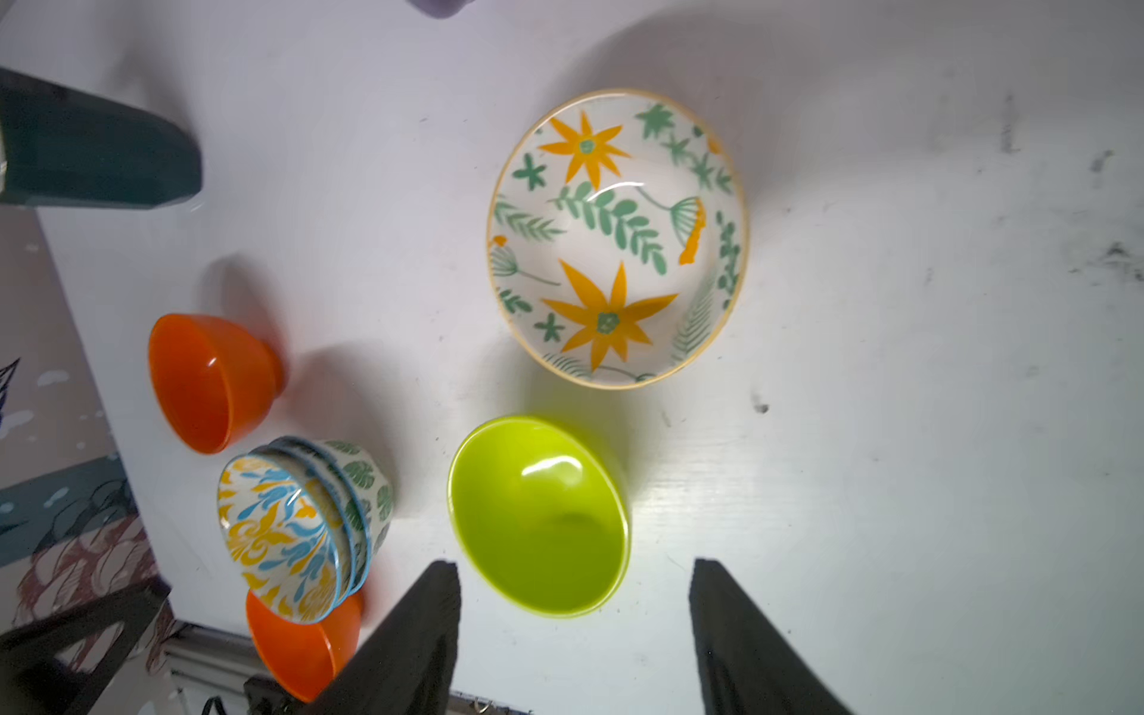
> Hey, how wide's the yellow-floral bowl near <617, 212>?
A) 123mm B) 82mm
A
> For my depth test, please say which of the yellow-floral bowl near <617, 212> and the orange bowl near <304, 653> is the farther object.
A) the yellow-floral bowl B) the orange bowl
B
